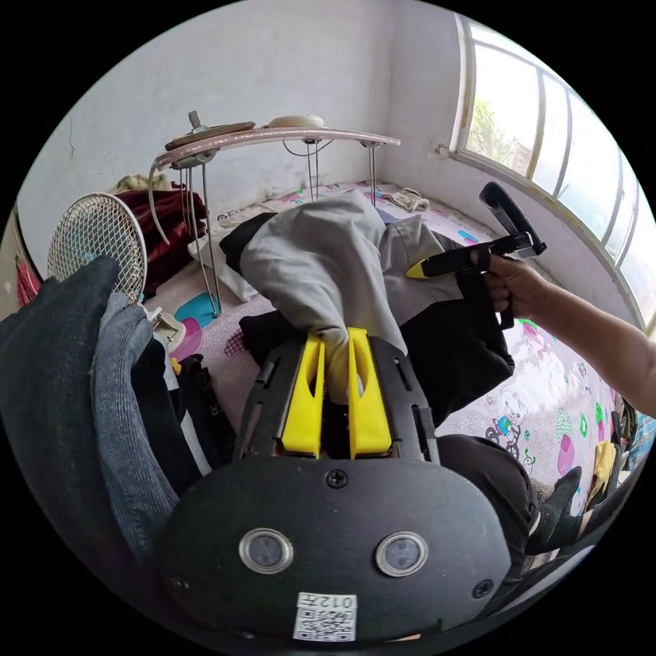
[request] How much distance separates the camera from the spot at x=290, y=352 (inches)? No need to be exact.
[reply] 4 in
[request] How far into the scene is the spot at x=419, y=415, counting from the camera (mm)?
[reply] 70 mm
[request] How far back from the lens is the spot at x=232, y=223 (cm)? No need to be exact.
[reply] 87 cm
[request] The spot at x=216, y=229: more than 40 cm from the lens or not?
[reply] yes
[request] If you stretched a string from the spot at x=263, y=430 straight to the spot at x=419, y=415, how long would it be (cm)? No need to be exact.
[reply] 6 cm
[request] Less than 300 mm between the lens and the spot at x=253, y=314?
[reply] no
